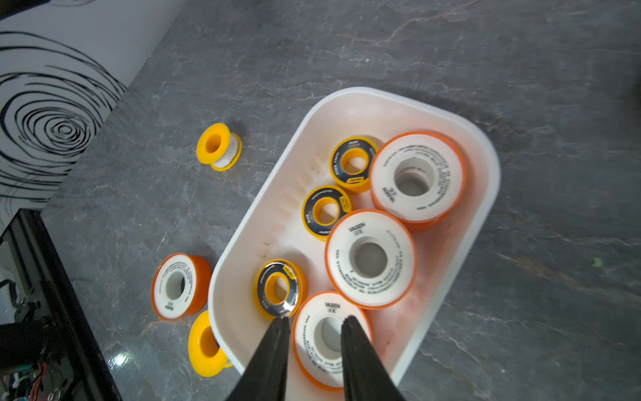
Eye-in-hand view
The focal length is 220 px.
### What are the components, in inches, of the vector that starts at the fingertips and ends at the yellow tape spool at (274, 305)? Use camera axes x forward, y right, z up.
(5.0, -1.5, -1.9)

